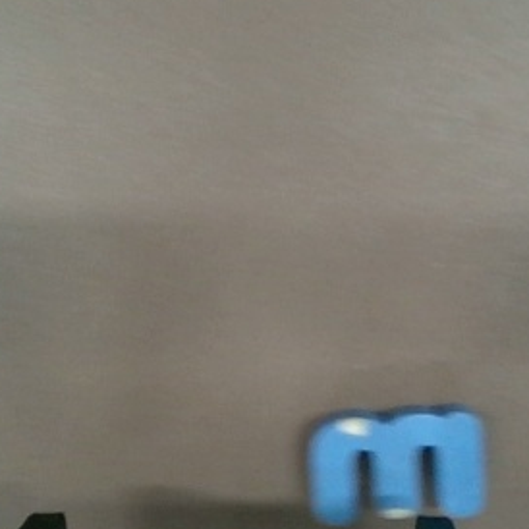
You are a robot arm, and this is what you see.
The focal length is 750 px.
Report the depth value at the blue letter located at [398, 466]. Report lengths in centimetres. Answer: 16.0 centimetres
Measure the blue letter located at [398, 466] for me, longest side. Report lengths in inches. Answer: 1.5 inches
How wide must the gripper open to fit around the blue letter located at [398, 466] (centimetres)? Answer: 2.3 centimetres
